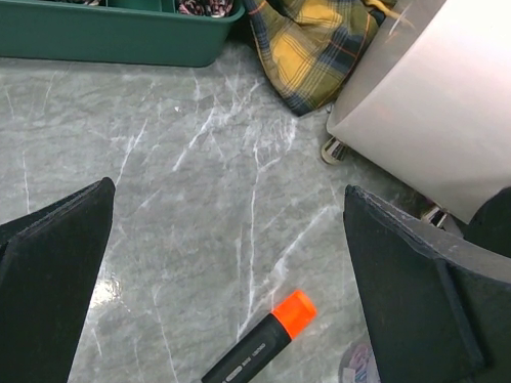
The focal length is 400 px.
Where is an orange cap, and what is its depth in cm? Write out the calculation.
Position in the image: (296, 311)
Opposite edges: (283, 325), (309, 299)
Apparent size = sqrt((309 - 283)^2 + (325 - 299)^2) = 37 px
True size ≈ 3.1 cm
Depth = focal length * true size / apparent size = 400 * 3.1 / 37 = 33.5 cm
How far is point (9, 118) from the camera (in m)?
0.346
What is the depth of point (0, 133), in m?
0.338
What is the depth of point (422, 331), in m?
0.084
